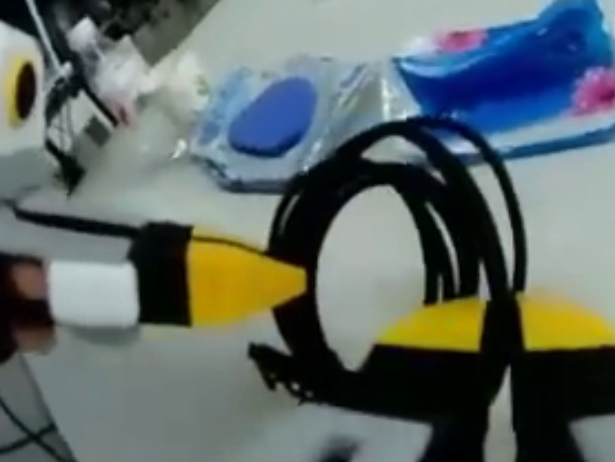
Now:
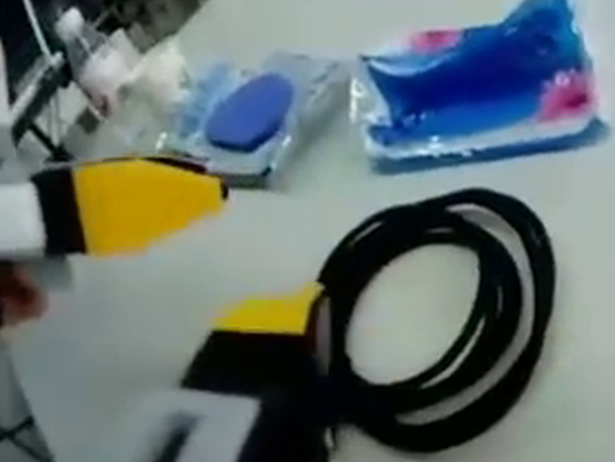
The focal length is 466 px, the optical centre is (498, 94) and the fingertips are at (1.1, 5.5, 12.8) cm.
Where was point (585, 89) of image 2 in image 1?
out of view
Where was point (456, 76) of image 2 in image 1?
[488, 75]
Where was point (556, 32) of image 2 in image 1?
[586, 30]
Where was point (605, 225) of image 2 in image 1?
out of view
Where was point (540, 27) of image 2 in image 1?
[571, 26]
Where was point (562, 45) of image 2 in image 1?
[592, 42]
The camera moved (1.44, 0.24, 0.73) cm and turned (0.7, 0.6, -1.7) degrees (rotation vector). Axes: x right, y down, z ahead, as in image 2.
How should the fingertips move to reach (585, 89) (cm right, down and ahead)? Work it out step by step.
Match in image 1: out of view, so can't triangulate
Estimated depth ≈ 22.7 cm
Right of the camera = (x - centre x) * depth / focal length = (585 - 498) * 22.7 / 466 = 4.2 cm
Down from the camera = (y - centre y) * depth / focal length = (89 - 94) * 22.7 / 466 = -0.2 cm
Offset = (right, down, depth) - fingertips = (4.2, -0.2, 22.7) - (1.1, 5.5, 12.8) = (3.1, -5.7, 9.9) cm
Would the fingertips close on that exact spot? no
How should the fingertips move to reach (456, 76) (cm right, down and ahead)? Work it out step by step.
Match in image 1: (488, 75)
Lens distortion: small
Corrected for the turn = (488, 75) rotated by (-0.7, -0.6, 1.7) degrees = (484, 80)
Shift in x = 484 - 456 = 28 px
Pixels from centre = 484 - 498 = -14 px
Depth = (focal length * move right - pixels from centre * move ahead) / shift = (466 * 1.44 - (-14) * 0.73) / 28 = (671.04 - (-10.22)) / 28 = 681.26 / 28 = 24.3 cm
Right of the camera = (x - centre x) * depth / focal length = (456 - 498) * 24.3 / 466 = -2.2 cm
Down from the camera = (y - centre y) * depth / focal length = (76 - 94) * 24.3 / 466 = -0.9 cm
Offset = (right, down, depth) - fingertips = (-2.2, -0.9, 24.3) - (1.1, 5.5, 12.8) = (-3.3, -6.4, 11.5) cm
Would the fingertips close on that exact spot? no
